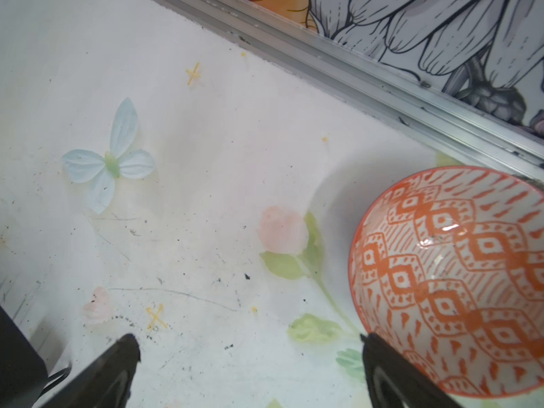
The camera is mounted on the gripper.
Measured from the camera, the table @ x=211, y=177 is 0.22 meters away.
Between the point at x=410, y=387 and the red-orange patterned bowl @ x=473, y=282, the one lying at greater depth is the red-orange patterned bowl @ x=473, y=282.
Taking depth into account, the red-orange patterned bowl @ x=473, y=282 and the table @ x=211, y=177 are 0.22 meters apart.
The estimated depth of the point at x=159, y=140 from the camera is 0.23 meters.
Measured point to point, the point at x=410, y=387 and the point at x=207, y=271 are 0.17 meters apart.
The distance from the camera to the point at x=207, y=271 is 0.20 meters.
